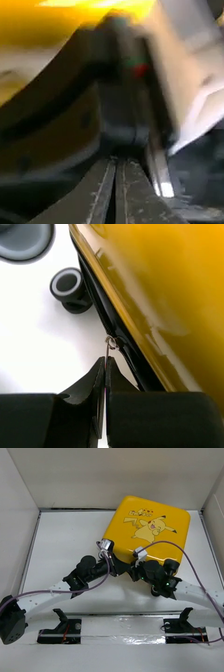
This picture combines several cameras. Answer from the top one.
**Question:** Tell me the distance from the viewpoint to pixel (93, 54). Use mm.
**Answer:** ~163 mm

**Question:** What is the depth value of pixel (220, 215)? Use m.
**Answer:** ~0.207 m

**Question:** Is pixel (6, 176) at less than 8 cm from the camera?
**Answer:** Nope

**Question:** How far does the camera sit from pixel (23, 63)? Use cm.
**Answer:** ~30.7 cm

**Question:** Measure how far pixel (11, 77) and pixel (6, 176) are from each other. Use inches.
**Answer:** ~6.0 in

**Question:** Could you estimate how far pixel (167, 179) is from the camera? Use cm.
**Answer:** ~15.4 cm

